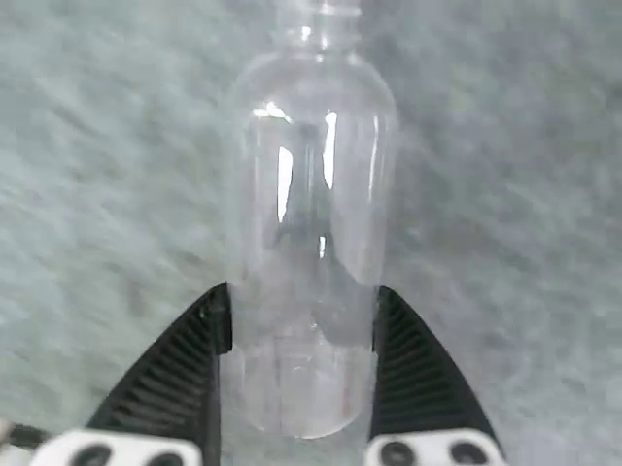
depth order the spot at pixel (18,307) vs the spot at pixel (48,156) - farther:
spot at pixel (18,307)
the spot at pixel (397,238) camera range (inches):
6
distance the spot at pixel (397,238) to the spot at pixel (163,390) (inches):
3
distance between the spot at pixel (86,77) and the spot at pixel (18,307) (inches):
3
